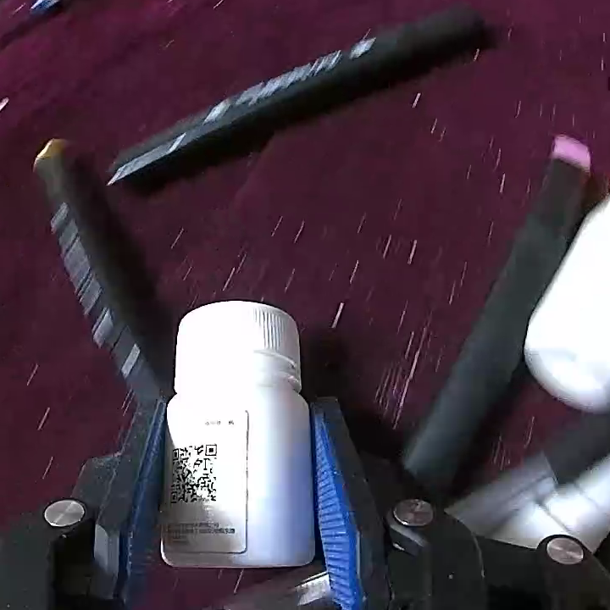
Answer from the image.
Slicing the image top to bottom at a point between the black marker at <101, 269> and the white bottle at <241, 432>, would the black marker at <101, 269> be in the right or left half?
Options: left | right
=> left
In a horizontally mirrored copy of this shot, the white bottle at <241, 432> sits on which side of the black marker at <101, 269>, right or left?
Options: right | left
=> left
